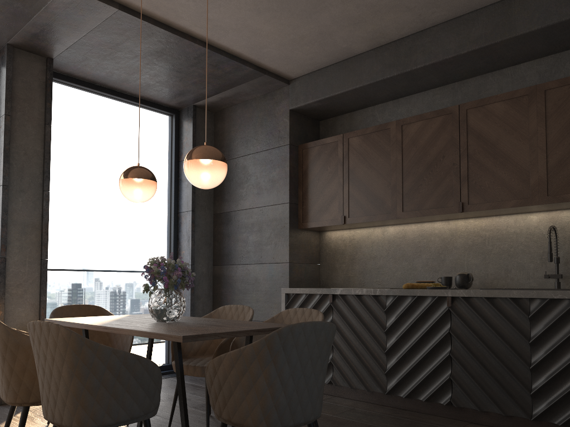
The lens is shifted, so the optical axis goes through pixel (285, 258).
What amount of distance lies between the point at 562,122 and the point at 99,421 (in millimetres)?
3412

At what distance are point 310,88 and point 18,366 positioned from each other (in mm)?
3586

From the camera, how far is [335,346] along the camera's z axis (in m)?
4.33

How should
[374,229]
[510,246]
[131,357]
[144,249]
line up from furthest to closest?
[144,249] > [374,229] > [510,246] > [131,357]

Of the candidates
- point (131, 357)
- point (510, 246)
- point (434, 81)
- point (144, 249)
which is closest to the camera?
point (131, 357)

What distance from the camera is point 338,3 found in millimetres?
3617

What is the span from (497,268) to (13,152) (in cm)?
414

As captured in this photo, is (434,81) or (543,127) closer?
(543,127)

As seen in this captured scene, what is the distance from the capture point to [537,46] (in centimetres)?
365

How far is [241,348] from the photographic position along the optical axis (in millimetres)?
1988

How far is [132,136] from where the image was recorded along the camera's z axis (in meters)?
5.29

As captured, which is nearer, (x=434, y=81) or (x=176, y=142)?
(x=434, y=81)

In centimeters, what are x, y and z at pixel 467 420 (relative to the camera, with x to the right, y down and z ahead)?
(132, 117, 354)

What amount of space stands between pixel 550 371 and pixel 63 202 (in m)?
4.33

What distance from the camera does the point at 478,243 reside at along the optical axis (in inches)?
161

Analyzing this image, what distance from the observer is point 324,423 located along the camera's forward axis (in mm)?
3486

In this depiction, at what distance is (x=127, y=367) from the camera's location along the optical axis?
206 centimetres

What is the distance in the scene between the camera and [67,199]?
15.6 feet

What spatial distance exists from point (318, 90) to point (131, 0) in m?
1.85

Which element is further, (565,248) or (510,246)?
(510,246)

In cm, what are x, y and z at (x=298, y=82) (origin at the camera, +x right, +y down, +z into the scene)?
(13, -176, 490)

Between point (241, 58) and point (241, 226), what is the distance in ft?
5.65

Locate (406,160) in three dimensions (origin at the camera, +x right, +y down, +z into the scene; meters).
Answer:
(1.04, -0.84, 4.20)
